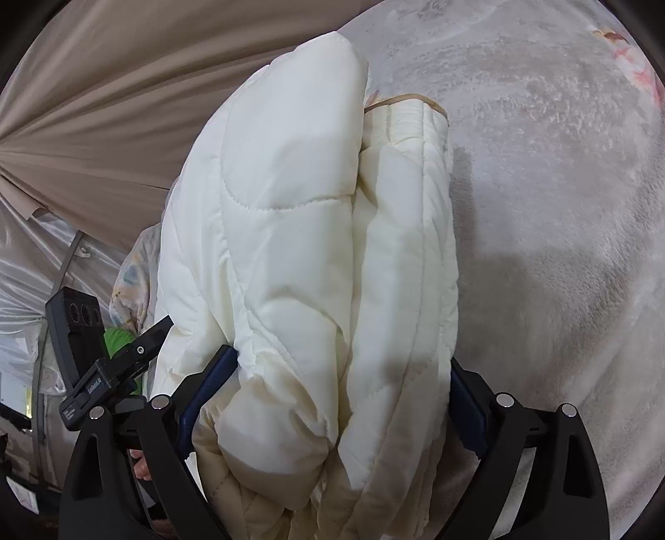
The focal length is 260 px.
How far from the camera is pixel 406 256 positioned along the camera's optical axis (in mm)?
73

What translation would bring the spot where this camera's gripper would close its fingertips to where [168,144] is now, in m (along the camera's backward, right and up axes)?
(-0.378, -0.441, 0.390)

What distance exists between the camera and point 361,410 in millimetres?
70

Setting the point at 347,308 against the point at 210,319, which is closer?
the point at 347,308

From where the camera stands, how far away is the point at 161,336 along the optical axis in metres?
0.15

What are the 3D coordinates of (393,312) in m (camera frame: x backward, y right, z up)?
(-0.071, 0.017, -0.010)

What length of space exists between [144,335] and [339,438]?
0.503 ft

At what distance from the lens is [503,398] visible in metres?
0.07

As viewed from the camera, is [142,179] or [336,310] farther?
[142,179]

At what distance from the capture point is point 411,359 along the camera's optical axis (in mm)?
70

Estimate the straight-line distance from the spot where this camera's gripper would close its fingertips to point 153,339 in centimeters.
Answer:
12.9

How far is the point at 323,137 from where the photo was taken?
0.07 meters

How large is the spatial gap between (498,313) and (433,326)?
0.05 metres

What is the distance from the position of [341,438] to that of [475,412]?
0.04 meters

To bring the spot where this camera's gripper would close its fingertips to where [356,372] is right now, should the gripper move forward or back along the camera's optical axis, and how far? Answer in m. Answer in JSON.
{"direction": "back", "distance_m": 0.057}

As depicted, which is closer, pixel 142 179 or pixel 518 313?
pixel 518 313

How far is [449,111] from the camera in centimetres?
14.5

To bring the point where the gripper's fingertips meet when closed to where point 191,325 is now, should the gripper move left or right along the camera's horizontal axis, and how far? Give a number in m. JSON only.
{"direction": "left", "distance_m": 0.068}

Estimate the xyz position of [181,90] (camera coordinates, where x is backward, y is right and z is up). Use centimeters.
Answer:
(-36.2, -32.6, 40.0)

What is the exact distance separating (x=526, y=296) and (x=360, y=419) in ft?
0.28

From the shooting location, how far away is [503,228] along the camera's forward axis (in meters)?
0.10

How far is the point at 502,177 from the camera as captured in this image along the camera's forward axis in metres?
0.11

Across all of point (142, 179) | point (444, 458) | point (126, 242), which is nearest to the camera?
point (444, 458)

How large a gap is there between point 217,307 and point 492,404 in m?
0.11

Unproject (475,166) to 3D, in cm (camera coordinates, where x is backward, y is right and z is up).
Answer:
(-12.3, 8.3, 6.5)

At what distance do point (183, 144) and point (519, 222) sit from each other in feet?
2.37

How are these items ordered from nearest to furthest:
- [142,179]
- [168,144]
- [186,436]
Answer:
[186,436] → [168,144] → [142,179]
